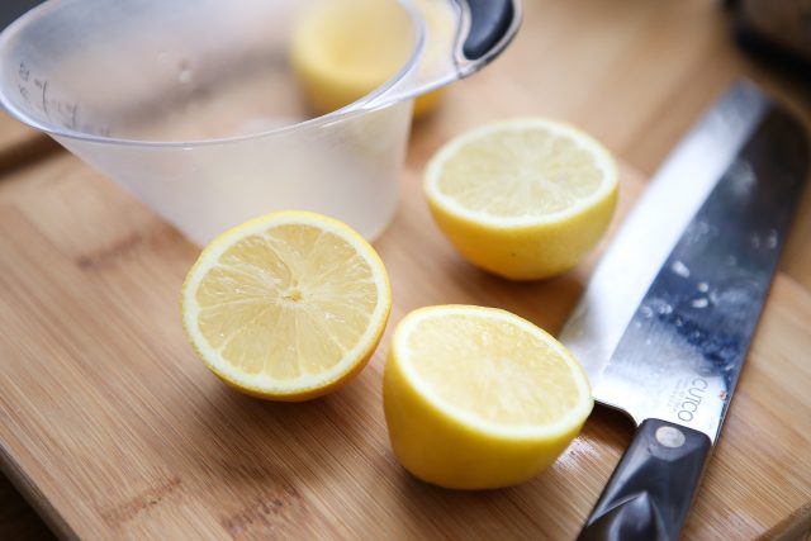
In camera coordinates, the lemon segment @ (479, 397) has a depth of 37.7cm.
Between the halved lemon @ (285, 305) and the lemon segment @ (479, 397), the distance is 6.6cm.
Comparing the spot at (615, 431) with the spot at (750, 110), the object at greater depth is the spot at (750, 110).
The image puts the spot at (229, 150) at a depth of 41.9cm.
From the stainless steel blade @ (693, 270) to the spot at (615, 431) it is 6.7cm.
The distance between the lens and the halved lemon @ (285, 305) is 40.1cm.
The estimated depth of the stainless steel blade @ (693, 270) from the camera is 44.7cm.
